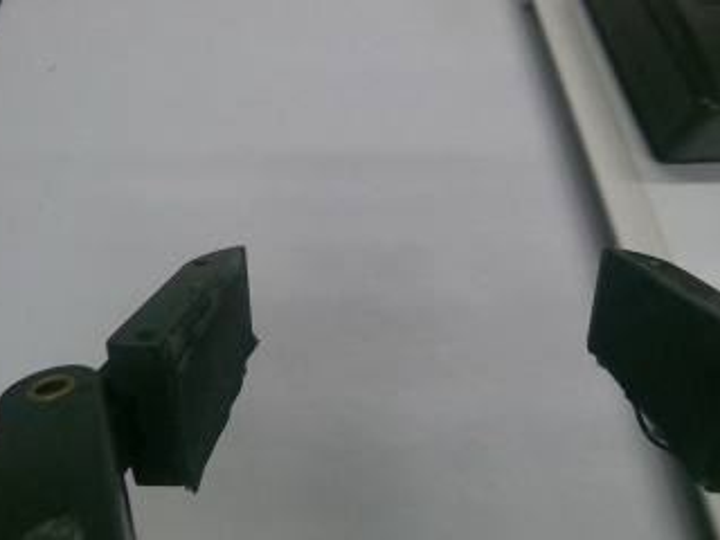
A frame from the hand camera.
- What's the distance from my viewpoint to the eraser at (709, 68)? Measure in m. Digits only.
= 0.168
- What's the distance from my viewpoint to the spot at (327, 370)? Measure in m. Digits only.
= 0.145
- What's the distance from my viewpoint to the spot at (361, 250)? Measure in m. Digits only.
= 0.164
